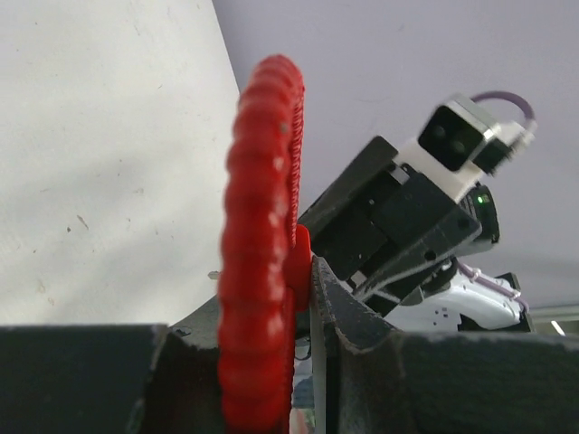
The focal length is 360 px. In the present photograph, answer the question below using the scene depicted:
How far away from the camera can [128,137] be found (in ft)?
1.267

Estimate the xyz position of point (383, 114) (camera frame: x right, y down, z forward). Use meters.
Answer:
(0.190, -0.216, 0.720)

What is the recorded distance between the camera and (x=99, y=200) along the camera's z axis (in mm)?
332

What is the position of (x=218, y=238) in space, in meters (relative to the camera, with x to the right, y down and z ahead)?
(-0.108, 0.027, 0.536)

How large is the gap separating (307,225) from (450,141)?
12.4 centimetres

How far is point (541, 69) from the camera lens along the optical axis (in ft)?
2.067

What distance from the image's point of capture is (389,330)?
2.89 inches

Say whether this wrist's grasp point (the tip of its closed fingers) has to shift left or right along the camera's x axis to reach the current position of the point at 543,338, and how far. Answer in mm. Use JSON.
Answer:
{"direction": "right", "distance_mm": 24}

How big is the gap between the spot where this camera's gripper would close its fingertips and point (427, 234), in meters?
0.127

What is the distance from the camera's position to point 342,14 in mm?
670

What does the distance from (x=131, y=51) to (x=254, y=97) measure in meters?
0.429

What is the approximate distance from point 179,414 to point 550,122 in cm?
82.2

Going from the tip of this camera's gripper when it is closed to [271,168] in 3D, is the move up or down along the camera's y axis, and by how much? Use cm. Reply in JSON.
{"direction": "up", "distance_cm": 2.7}

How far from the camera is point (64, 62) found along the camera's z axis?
0.320 meters

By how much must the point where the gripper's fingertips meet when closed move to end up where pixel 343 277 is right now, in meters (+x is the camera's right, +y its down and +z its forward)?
(0.041, 0.025, 0.123)

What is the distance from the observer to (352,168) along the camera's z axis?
25.5 cm

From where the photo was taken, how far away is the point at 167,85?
47.6 centimetres

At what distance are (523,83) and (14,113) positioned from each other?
76.3 centimetres

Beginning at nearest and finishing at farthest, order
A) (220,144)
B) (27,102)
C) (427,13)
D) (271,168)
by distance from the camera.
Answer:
(271,168), (27,102), (220,144), (427,13)

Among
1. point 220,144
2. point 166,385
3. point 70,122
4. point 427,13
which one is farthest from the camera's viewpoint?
point 427,13

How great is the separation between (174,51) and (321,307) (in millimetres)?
525

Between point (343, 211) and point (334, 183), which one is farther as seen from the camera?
point (343, 211)

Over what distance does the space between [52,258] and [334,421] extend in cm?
28.4

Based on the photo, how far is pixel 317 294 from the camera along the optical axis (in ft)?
0.332

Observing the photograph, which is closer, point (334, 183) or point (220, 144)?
point (334, 183)

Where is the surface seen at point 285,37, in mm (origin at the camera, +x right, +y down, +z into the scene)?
(-9, -366, 705)

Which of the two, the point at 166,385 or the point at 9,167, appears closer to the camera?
the point at 166,385
